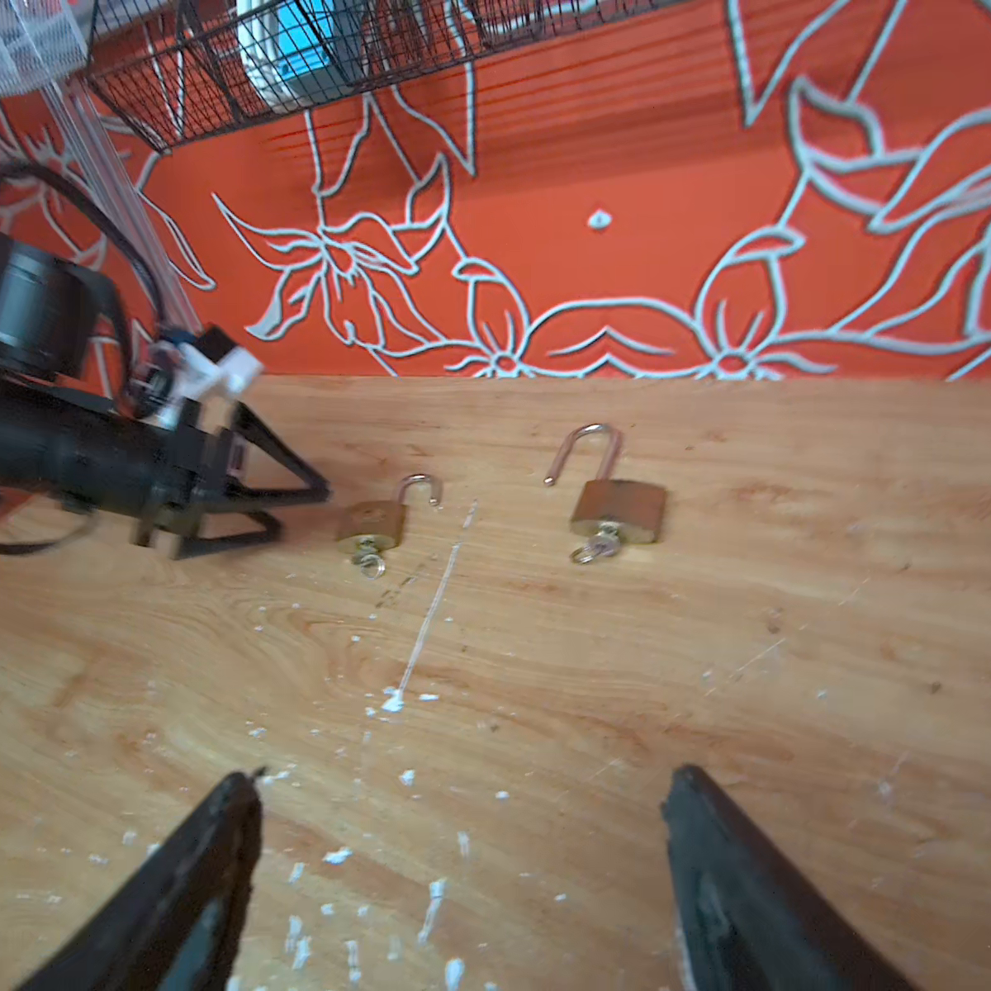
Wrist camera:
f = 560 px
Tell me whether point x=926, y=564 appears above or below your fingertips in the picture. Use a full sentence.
In the picture, point x=926, y=564 is above the fingertips.

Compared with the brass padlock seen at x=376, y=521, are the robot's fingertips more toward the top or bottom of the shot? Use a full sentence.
The robot's fingertips are nearer the bottom of the shot than the brass padlock seen at x=376, y=521.

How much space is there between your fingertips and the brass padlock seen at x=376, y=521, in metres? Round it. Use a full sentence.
Measured at the fingertips, my distance to the brass padlock seen at x=376, y=521 is 0.36 m.

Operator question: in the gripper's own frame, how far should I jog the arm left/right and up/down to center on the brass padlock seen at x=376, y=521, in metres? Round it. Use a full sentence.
To line the gripper up with the brass padlock seen at x=376, y=521 in its own frame, it should move 0.07 m to the left and 0.14 m down.

